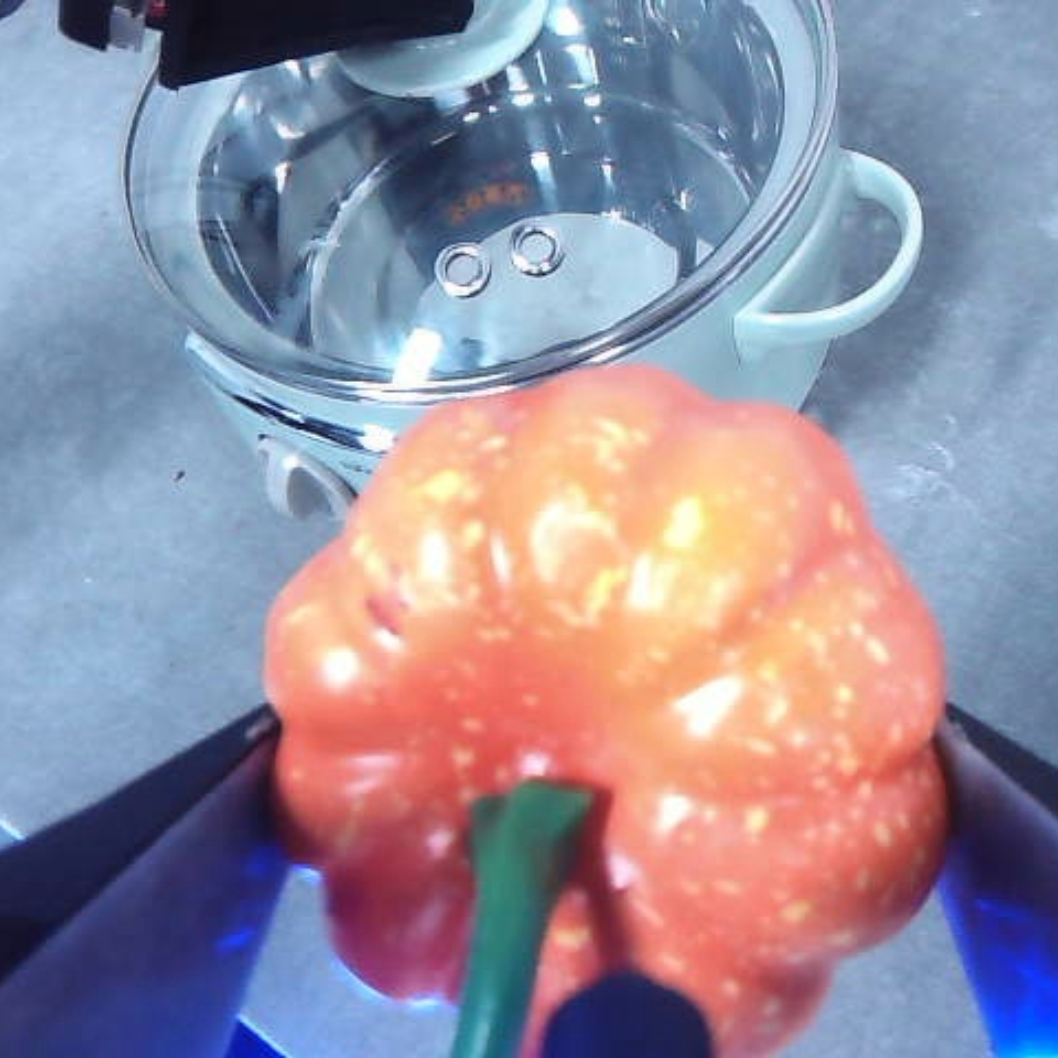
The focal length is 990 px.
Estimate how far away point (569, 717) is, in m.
0.094
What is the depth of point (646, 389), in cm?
10.5
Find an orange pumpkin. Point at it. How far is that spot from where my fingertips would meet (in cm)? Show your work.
Where the fingertips would meet: at (609, 717), depth ≈ 13.4 cm
Orange pumpkin: at (613, 638), depth ≈ 9.1 cm
Forward = object depth - fingertip depth = 9.1 - 13.4 = -4.3 cm
Right of the fingertips ≈ 0.0 cm
Down from the fingertips ≈ -1.6 cm
Total distance = √(forward² + right² + down²) = √((-4.3)² + 0.0² + (-1.6)²) = 4.6 cm
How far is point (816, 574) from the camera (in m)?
0.096
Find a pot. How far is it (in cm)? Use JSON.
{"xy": [772, 331], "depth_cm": 30.1}
